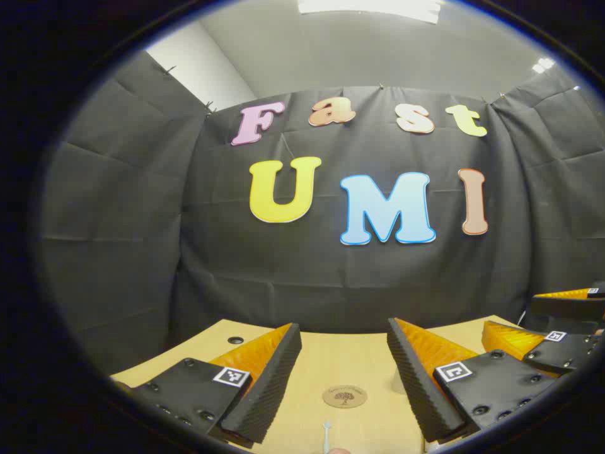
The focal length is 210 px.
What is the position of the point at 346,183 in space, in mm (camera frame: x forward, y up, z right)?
(606, 157, 135)

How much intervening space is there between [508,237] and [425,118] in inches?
25.10

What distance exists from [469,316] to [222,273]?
3.084ft

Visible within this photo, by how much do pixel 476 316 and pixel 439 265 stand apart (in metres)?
0.313

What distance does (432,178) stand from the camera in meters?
0.558

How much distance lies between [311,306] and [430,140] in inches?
31.34

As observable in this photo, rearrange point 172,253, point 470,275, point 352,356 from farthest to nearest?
point 172,253
point 470,275
point 352,356

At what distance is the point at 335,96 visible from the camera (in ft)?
2.191

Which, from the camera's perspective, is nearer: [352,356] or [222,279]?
[352,356]

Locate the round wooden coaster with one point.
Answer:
(344,396)

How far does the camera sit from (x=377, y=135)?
24.25 inches

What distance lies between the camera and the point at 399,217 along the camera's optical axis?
22.50 inches

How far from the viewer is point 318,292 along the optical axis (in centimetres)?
61.5

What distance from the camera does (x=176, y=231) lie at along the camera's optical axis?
2.438 ft

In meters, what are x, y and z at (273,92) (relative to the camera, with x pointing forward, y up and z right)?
(1.200, 1.146, -0.284)

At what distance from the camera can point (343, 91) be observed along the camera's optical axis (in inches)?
26.20

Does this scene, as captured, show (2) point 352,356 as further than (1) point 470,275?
No

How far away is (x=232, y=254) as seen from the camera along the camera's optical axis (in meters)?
0.687
